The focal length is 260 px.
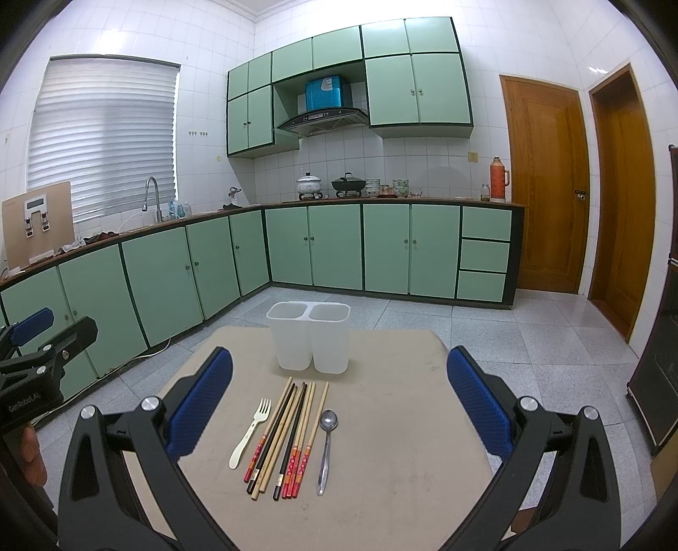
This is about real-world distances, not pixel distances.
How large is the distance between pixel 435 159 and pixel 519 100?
106.1 centimetres

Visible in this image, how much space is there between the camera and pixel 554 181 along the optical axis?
1596mm

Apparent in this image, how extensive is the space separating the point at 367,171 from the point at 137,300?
84.16 inches

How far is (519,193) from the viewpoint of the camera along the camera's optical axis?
1794 mm

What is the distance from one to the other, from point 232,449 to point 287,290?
6.826 ft

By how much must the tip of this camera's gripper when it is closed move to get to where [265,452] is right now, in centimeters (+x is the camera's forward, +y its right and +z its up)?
(17.1, -10.9, -21.4)

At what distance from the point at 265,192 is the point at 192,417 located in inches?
118.37

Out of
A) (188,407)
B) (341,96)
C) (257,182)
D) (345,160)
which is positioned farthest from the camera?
(257,182)

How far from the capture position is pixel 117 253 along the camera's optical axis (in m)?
1.057

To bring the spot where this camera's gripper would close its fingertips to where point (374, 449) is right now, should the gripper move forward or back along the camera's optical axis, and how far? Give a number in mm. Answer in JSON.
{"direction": "forward", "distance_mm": 178}

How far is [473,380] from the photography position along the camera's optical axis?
0.087 metres

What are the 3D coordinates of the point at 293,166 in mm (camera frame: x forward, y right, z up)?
(2562, -502, 1179)

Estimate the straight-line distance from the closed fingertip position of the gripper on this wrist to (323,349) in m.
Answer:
0.350

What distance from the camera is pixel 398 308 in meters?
1.875

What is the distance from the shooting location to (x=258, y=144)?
2.149 metres

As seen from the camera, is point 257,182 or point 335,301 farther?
point 257,182

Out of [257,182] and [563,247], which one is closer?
[563,247]

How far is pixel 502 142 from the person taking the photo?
67.11 inches

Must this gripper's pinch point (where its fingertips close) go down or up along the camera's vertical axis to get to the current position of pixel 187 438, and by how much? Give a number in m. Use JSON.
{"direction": "down", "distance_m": 0.020}

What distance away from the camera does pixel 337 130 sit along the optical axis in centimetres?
225.9

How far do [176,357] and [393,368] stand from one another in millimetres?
1418

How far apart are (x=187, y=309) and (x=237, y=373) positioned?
52.63 inches

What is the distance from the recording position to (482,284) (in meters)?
1.692

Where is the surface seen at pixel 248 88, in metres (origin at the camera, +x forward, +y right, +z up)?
(1.984, -0.924, 1.890)

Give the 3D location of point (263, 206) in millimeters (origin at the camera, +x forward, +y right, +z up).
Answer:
(2221, -689, 638)

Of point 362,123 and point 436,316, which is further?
point 362,123

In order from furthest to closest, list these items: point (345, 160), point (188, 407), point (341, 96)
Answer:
point (345, 160) > point (341, 96) > point (188, 407)
